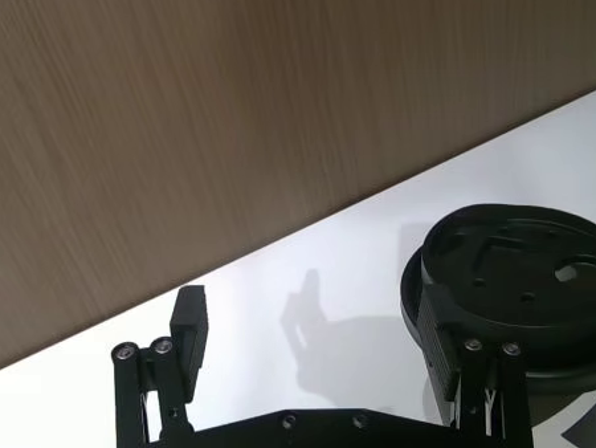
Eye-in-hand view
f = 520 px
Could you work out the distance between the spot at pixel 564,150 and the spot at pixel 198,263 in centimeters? ~32.1 centimetres.
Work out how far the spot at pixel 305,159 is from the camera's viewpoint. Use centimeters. ~40.6 centimetres.
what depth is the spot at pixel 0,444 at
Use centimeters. ~30.9 centimetres.
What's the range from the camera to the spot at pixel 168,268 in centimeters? ~39.2 centimetres.
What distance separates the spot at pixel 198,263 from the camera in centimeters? ~40.2 centimetres.
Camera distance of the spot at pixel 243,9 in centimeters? ~33.3 centimetres.
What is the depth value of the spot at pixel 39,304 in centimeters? ~35.8 centimetres.
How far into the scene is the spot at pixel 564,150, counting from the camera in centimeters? ~44.2 centimetres.
